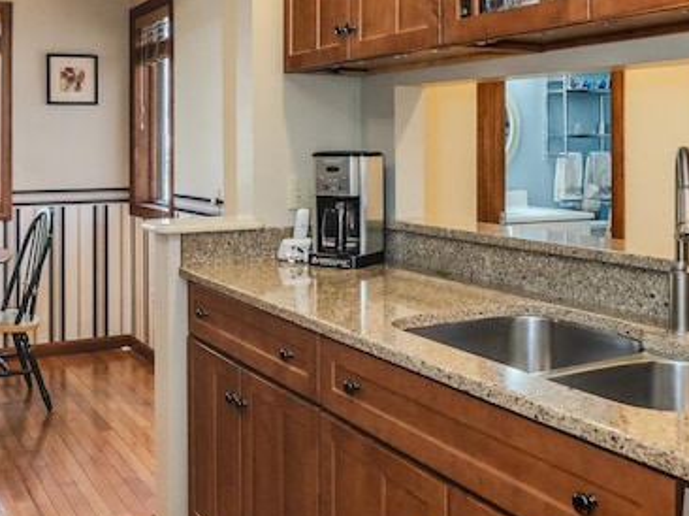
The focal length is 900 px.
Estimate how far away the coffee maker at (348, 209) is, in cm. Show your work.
Edge pixels: (350, 151), (347, 268)
Real span ≈ 38.9 cm
Span in the image = √((350 - 347)² + (268 - 151)²) = 117 px
Depth = focal length · real span / span in the image = 900 · 38.9 / 117 = 299.2 cm
